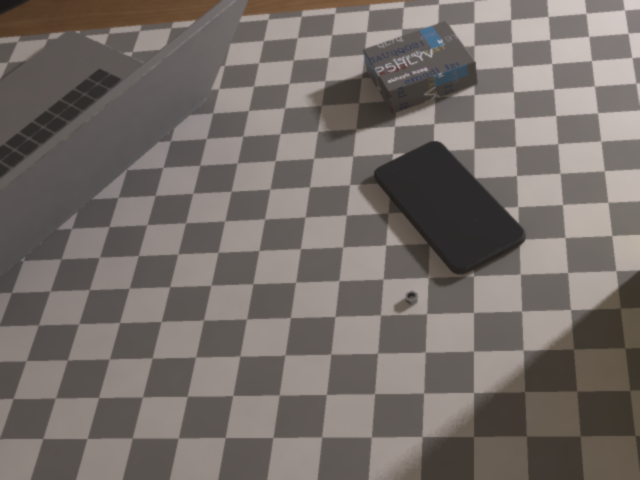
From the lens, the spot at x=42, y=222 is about 89.6 centimeters away.
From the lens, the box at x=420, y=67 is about 96.8 centimeters away.
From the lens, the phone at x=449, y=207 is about 87.0 centimeters away.
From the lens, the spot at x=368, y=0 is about 250.6 centimeters away.
